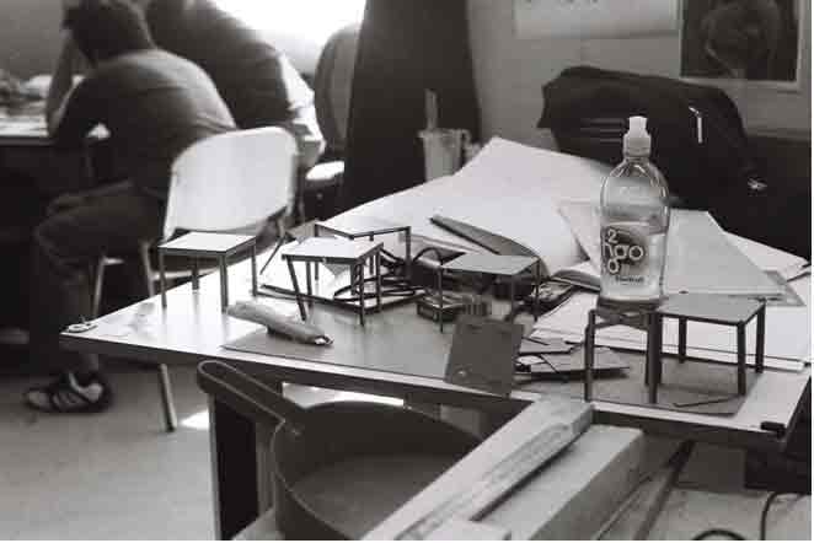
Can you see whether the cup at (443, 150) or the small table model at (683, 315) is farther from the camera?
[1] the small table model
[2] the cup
2

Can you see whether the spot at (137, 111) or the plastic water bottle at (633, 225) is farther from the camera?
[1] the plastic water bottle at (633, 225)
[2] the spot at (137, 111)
2

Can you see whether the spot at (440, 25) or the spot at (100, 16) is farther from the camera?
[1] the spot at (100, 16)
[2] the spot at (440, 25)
1

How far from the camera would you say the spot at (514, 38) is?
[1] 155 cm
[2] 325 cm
2

